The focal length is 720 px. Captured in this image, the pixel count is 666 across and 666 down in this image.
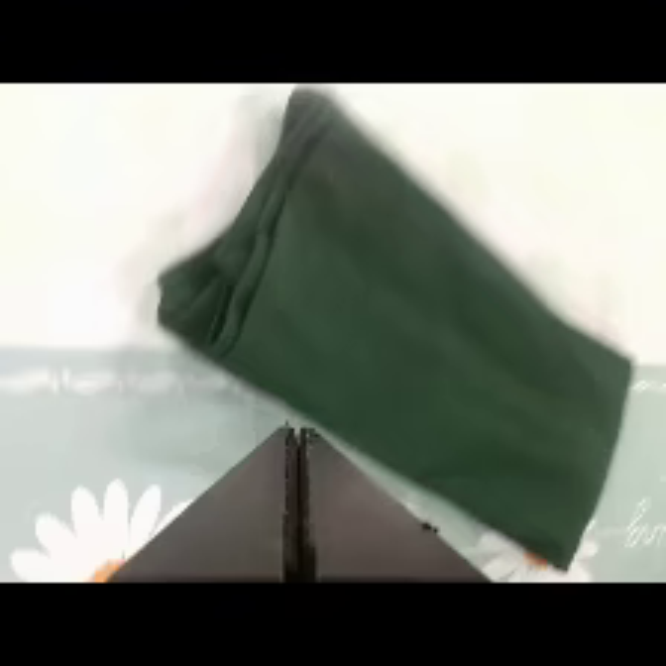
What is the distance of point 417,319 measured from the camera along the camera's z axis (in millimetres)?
468

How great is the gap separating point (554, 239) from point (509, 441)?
0.168 meters

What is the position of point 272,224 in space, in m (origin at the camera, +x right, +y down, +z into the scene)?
(-0.023, -0.072, 0.429)

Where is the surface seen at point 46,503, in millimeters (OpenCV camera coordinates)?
(-135, 82, 365)

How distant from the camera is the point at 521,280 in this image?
0.521 m

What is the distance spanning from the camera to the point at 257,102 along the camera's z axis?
434mm

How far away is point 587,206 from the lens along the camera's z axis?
566mm

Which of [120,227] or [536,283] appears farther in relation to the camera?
[536,283]

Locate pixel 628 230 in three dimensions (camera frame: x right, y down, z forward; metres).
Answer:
(0.262, -0.094, 0.587)

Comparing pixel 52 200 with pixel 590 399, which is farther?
pixel 590 399

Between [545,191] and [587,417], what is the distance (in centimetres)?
17.3

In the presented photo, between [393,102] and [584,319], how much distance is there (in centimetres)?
22.6

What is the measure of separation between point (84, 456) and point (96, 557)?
0.053m

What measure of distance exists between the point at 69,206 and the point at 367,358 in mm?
196

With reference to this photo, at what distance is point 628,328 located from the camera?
580 millimetres

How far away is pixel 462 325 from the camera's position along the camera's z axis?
0.482 meters

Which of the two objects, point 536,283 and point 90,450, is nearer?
point 90,450

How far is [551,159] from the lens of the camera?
550 mm

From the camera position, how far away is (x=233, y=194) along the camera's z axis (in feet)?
1.393

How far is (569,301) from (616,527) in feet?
0.591

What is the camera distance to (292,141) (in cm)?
43.8
